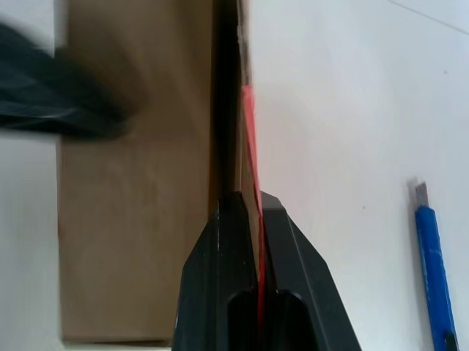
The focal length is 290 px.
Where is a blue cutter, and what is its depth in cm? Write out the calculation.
Position in the image: (434, 272)
Edge pixels: (421, 269), (444, 266)
Apparent span = √((444 - 421)² + (269 - 266)²) = 23 px
True span ≈ 1.6 cm
Depth = focal length · true span / apparent span = 290 · 1.6 / 23 = 20.2 cm
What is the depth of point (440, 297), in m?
0.20
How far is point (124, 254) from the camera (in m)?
0.10
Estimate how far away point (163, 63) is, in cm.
10.9
